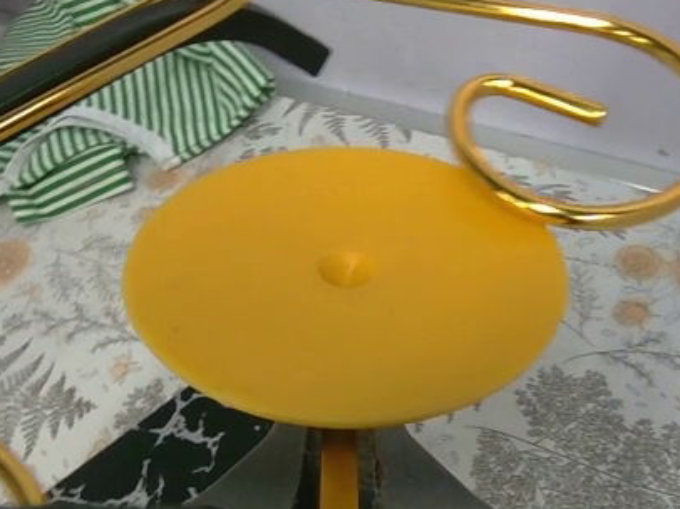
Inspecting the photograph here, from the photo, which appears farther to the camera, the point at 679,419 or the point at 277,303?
the point at 679,419

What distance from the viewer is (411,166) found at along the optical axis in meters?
0.13

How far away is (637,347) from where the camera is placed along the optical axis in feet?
1.28

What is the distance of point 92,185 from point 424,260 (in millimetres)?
471

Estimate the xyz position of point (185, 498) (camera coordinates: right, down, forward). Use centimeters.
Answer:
(-8.7, 13.7, 35.8)

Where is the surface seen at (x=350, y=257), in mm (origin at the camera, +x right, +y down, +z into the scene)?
(2, 1, 109)

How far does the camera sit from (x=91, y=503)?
1.198ft

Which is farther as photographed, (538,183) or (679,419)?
(538,183)

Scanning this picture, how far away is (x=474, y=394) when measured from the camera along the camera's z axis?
0.09 m

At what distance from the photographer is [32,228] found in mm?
528

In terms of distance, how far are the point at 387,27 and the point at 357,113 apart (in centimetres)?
7.3

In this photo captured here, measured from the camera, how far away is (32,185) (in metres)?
0.53

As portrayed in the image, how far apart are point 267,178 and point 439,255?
1.43 inches

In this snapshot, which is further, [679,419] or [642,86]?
[642,86]

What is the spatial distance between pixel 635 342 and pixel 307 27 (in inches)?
13.72

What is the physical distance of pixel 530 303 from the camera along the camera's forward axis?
0.330ft

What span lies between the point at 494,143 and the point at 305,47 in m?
0.33

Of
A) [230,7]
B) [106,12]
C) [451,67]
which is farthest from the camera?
[106,12]

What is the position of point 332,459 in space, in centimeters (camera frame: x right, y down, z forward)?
(-0.1, 3.1, 9.6)

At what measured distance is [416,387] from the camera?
8.8cm

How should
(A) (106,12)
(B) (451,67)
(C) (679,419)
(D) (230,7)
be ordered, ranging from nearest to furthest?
(D) (230,7) < (C) (679,419) < (B) (451,67) < (A) (106,12)

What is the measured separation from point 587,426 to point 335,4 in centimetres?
35.3

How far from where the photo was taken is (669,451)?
35.0cm
